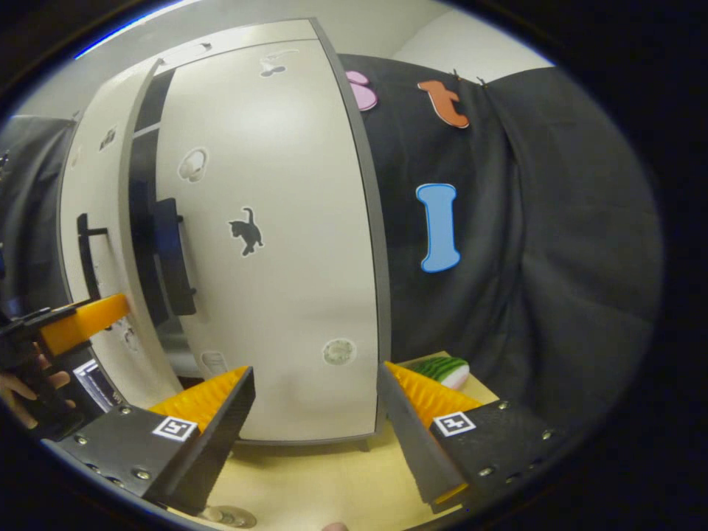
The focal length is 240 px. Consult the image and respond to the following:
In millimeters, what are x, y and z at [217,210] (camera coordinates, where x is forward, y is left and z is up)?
(222, 148, 71)

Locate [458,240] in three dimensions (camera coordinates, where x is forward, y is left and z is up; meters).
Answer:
(0.679, -0.329, 0.087)

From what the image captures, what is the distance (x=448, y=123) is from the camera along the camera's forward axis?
601mm

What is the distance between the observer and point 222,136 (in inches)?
8.09

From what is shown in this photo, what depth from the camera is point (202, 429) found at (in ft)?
0.18

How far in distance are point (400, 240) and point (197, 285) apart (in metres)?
0.53

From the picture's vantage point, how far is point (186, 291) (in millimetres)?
197

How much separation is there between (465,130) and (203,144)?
801 mm

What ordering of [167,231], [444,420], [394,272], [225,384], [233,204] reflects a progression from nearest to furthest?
1. [444,420]
2. [225,384]
3. [167,231]
4. [233,204]
5. [394,272]

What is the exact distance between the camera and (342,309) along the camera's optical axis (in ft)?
0.87

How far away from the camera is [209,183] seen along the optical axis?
21.4 centimetres

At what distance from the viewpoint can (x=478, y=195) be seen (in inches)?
26.14

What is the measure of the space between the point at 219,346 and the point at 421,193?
63.5 centimetres

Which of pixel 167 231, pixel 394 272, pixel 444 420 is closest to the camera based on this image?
pixel 444 420

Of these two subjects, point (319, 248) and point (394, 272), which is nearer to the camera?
point (319, 248)

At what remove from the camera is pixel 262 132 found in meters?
0.21

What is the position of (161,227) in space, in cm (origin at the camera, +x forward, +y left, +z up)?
(18.0, 19.7, 4.8)

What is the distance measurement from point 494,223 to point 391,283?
17.16 inches

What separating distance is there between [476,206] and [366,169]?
58.7 cm

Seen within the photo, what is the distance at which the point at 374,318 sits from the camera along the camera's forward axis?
0.27 meters

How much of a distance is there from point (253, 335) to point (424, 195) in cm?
59.8

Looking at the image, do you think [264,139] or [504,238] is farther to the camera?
[504,238]

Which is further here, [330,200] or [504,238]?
[504,238]
